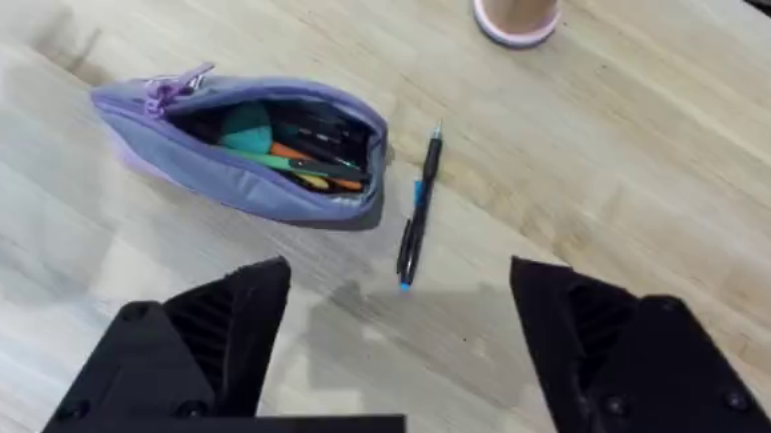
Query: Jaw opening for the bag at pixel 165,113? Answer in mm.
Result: 90 mm
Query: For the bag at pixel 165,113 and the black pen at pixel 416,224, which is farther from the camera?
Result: The black pen
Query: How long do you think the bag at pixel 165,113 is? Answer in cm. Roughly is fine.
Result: 20 cm
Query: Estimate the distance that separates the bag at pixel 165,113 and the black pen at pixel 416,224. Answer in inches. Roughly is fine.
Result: 8 in
